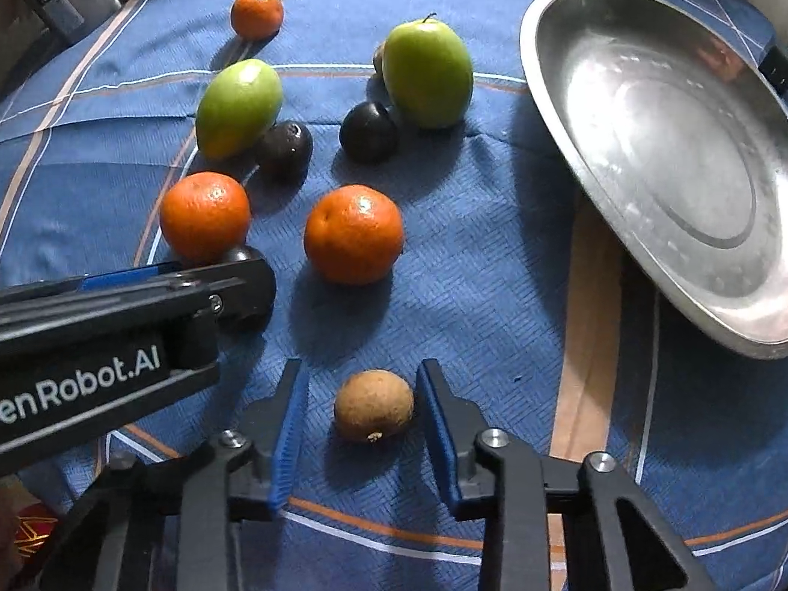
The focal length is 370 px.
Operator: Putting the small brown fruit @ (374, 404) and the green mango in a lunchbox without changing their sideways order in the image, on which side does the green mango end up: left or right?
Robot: left
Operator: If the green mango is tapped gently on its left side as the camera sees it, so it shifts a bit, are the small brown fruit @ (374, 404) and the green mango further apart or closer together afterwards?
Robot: closer together
